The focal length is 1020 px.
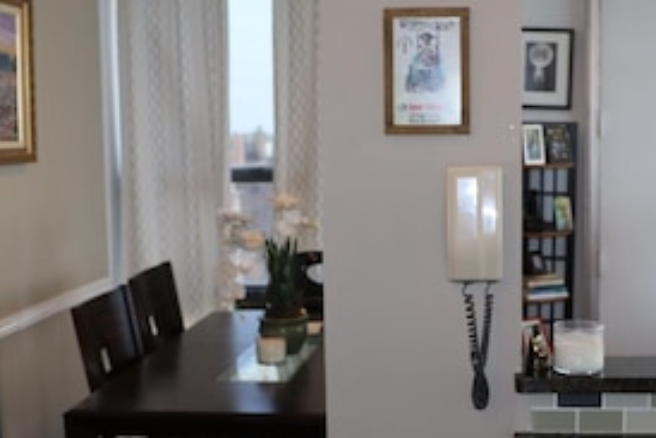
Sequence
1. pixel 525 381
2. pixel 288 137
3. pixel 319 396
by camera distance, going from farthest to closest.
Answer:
pixel 288 137 → pixel 319 396 → pixel 525 381

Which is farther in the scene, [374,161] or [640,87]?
[640,87]

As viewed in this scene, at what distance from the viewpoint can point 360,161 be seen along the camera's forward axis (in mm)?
1958

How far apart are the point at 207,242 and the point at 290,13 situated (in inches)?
44.0

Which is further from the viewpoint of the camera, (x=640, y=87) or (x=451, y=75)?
(x=640, y=87)

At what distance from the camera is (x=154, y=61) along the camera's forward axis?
4.78 metres

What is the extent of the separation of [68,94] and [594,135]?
7.84ft

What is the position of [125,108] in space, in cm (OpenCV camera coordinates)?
(-92, -50, 478)

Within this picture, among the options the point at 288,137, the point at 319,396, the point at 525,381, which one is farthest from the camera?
the point at 288,137

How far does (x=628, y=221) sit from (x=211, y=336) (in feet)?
7.21

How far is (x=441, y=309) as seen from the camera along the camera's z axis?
1.95 m

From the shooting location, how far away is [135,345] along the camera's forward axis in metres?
3.50

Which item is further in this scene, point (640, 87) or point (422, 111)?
point (640, 87)

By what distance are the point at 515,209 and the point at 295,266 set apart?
63.8 inches

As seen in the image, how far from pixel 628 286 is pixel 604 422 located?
10.3 feet

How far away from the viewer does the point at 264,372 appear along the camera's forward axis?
319 cm

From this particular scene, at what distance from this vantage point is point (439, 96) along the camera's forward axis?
1.91 metres

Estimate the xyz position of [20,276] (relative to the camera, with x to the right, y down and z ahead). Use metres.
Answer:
(-1.12, 0.21, 3.87)

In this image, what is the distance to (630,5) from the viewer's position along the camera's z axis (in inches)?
187

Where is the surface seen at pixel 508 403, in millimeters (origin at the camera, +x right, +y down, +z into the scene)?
(349, 356, 1936)

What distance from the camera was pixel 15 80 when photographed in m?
3.82

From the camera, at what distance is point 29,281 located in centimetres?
394

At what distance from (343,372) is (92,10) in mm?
3041
